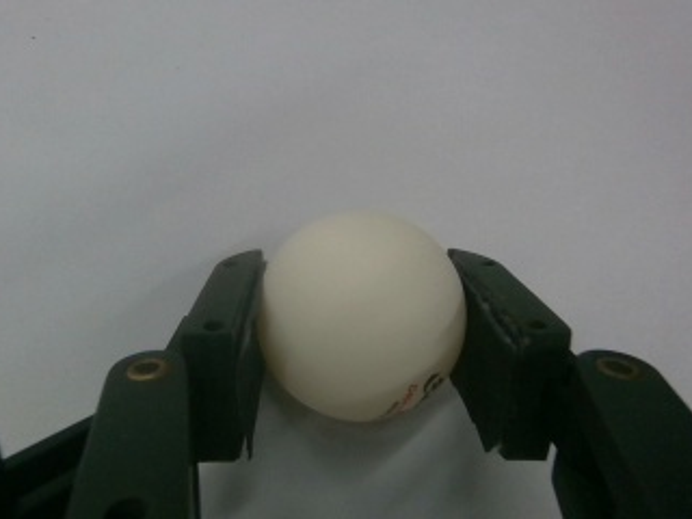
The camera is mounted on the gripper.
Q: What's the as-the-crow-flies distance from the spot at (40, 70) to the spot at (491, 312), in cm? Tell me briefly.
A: Roughly 15 cm.
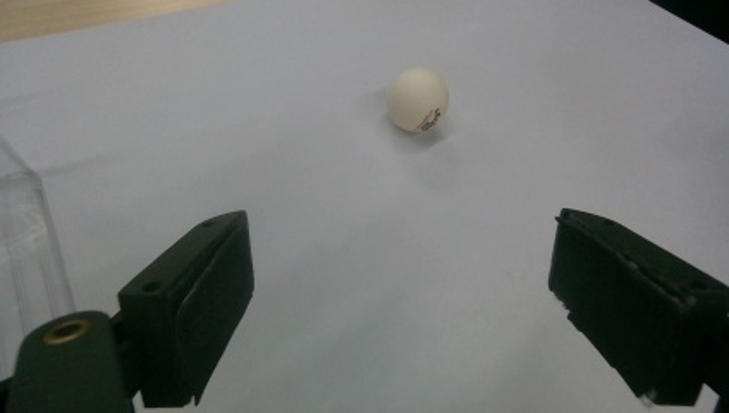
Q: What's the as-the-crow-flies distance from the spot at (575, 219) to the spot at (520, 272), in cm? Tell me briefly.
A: Roughly 14 cm.
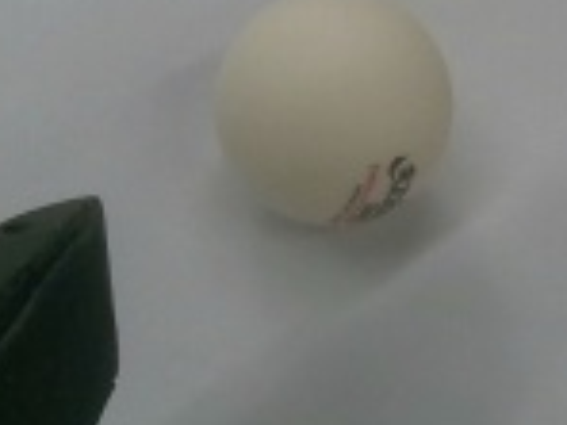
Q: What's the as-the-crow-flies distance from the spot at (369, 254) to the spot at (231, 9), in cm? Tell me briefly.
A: Roughly 7 cm.
